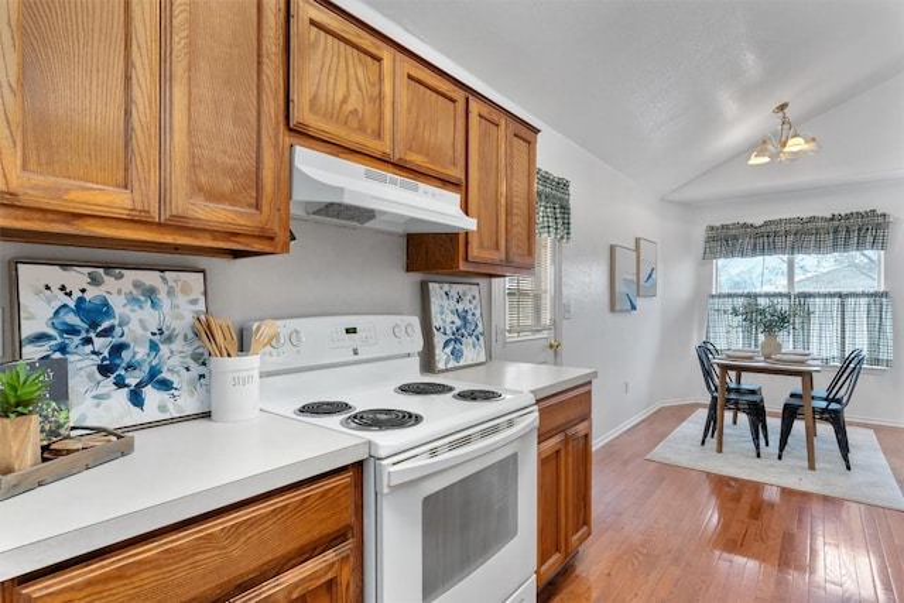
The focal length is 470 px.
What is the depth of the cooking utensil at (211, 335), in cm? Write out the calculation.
Edges: (202, 314), (217, 357)
Physical size ≈ 13.2 cm
Size in pixels = √((217 − 202)² + (357 − 314)²) = 46 px
Depth = focal length × physical size / size in pixels = 470 × 13.2 / 46 = 134.9 cm
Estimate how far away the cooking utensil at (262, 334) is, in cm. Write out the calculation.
Edges: (260, 320), (260, 354)
Physical size ≈ 10.1 cm
Size in pixels = 354 − 320 = 34 px
Depth = focal length × physical size / size in pixels = 470 × 10.1 / 34 = 139.6 cm
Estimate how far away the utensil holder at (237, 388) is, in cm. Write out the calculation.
Edges: (235, 356), (235, 422)
Physical size ≈ 18.6 cm
Size in pixels = 422 − 356 = 66 px
Depth = focal length × physical size / size in pixels = 470 × 18.6 / 66 = 132.5 cm
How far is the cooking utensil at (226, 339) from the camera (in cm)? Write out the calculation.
Edges: (223, 318), (233, 356)
Physical size ≈ 11.5 cm
Size in pixels = √((233 − 223)² + (356 − 318)²) = 39 px
Depth = focal length × physical size / size in pixels = 470 × 11.5 / 39 = 138.6 cm
